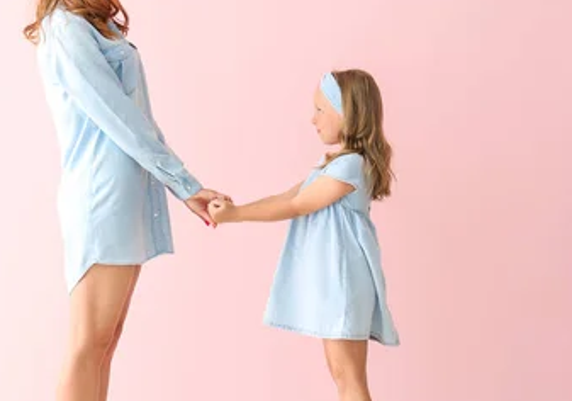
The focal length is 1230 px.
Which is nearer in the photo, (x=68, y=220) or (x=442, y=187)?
(x=68, y=220)

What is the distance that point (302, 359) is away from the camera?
3427mm

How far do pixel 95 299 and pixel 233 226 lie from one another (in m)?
0.71

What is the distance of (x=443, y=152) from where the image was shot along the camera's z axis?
11.2 feet

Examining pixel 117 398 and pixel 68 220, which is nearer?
pixel 68 220

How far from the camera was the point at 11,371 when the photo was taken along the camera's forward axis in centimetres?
341

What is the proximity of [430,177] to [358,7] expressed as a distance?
0.51 meters

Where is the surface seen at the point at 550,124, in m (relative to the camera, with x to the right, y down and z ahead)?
(0.73, -0.21, 3.42)

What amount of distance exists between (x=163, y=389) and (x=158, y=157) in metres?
0.91

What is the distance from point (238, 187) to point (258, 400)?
0.59m

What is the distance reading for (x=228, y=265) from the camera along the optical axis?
11.2 feet

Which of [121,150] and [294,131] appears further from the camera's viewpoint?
[294,131]

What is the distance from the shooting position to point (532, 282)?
11.3ft

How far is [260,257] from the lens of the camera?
11.2 feet

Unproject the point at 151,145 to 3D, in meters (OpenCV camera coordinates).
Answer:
(-0.30, -0.12, 2.74)

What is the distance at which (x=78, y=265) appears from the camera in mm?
2759

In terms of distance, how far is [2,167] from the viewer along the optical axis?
3.37m

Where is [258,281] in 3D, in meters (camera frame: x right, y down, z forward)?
(-0.08, 0.22, 3.41)

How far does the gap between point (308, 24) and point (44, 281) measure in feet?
3.33

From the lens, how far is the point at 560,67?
11.2ft

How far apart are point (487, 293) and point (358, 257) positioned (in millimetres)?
702
